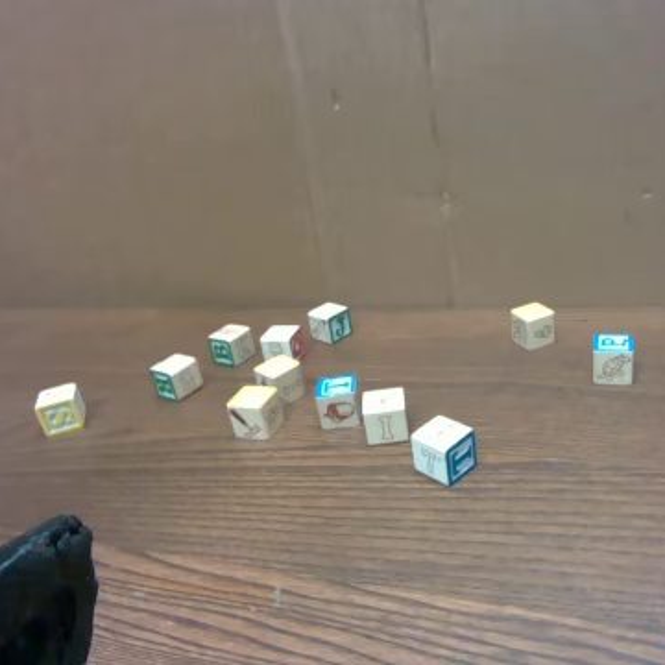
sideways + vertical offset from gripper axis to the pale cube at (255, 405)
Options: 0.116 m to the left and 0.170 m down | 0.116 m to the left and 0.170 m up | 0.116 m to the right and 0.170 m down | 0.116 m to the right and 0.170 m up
0.116 m to the left and 0.170 m down

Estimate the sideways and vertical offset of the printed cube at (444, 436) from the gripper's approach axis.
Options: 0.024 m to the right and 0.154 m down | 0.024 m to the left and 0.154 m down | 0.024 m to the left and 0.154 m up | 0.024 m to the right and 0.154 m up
0.024 m to the right and 0.154 m down

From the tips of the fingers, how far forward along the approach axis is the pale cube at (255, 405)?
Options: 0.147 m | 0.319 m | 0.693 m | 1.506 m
0.319 m

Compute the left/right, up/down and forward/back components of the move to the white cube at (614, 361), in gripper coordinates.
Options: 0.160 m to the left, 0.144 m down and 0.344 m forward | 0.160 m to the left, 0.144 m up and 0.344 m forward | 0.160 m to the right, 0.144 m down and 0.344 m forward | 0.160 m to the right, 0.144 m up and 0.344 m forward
0.160 m to the right, 0.144 m down and 0.344 m forward

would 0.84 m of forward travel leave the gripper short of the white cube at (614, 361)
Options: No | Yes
No

